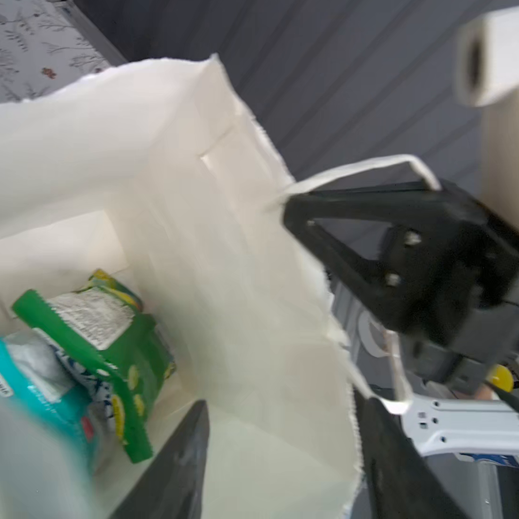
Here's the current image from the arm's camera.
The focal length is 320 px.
Operator: Is the teal packet near <27, 378> the wrong answer to 'which is more to the right in this image, the teal packet near <27, 378> or the green serrated-edged packet near <106, 324>?'
A: no
B: yes
Robot: B
Operator: In image coordinates where x increases rightward, what sign, negative or positive, does the horizontal displacement from the green serrated-edged packet near <106, 324> to the teal packet near <27, 378> have?
A: negative
B: positive
Robot: A
